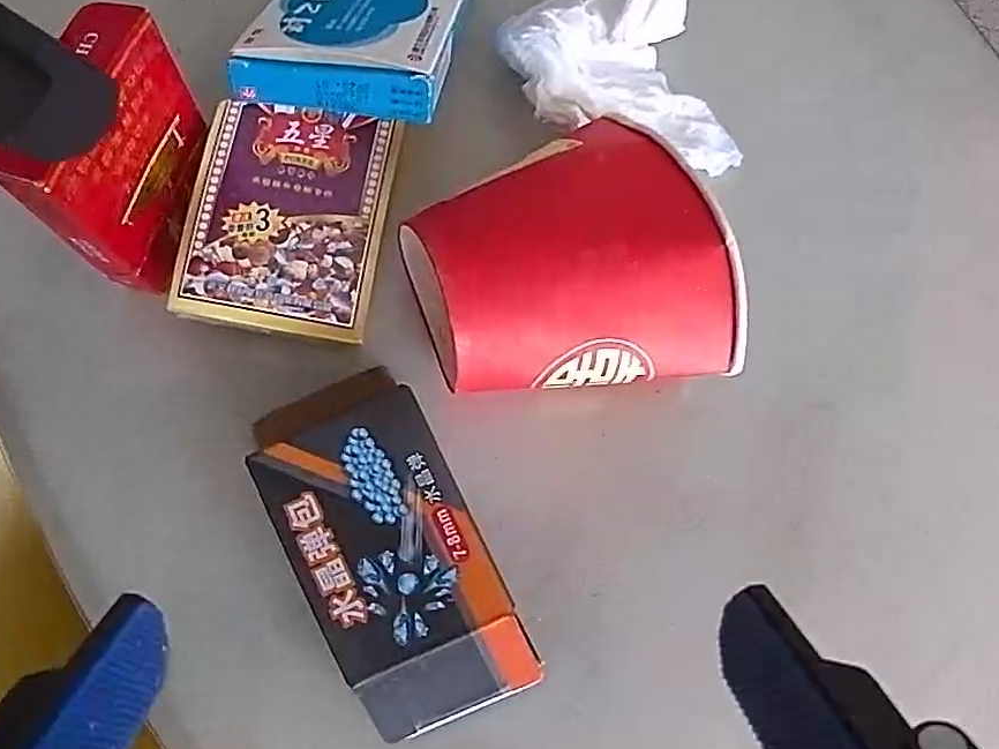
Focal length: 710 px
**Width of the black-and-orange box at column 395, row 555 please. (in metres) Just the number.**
0.05

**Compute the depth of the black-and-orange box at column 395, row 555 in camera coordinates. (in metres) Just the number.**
0.19

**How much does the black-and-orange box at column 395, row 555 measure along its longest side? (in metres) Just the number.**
0.11

